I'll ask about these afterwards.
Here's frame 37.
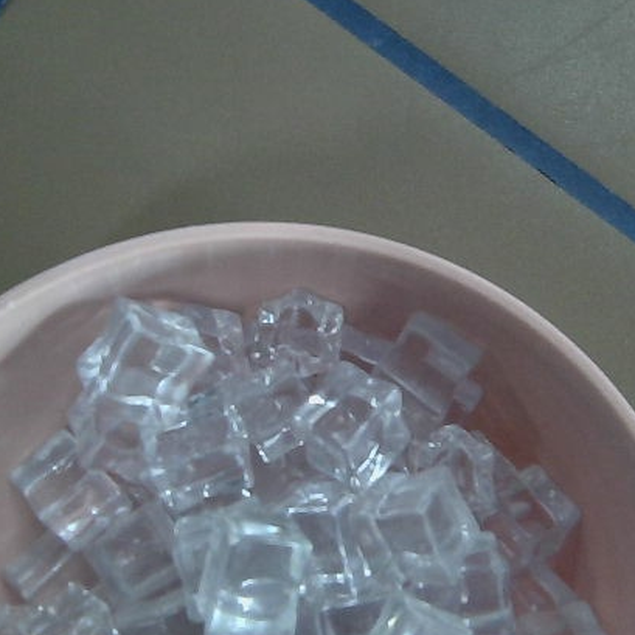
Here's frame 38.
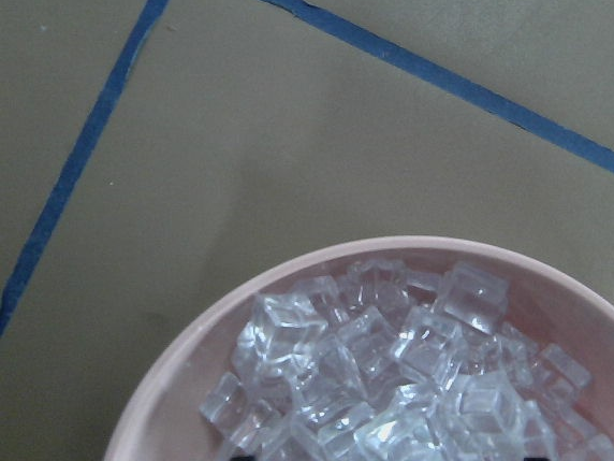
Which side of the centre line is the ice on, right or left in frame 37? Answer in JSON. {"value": "left"}
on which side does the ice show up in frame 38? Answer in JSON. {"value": "right"}
